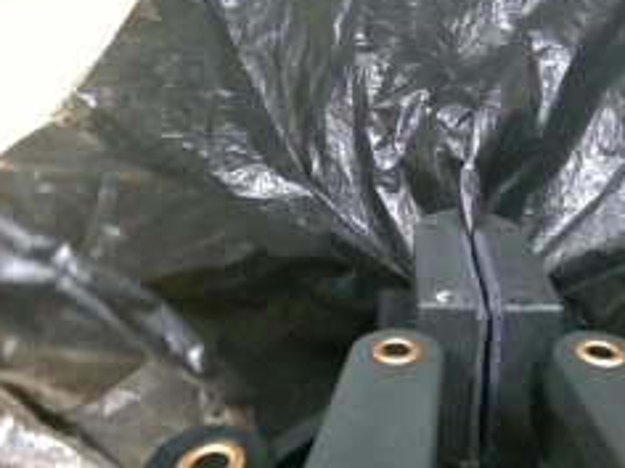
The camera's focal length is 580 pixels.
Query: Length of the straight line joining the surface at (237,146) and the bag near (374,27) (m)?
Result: 0.047 metres
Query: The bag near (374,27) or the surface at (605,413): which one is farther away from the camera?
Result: The bag near (374,27)
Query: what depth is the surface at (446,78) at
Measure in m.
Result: 0.130 metres
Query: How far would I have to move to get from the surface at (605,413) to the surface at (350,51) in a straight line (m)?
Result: 0.108 metres
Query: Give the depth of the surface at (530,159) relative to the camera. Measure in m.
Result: 0.116 metres
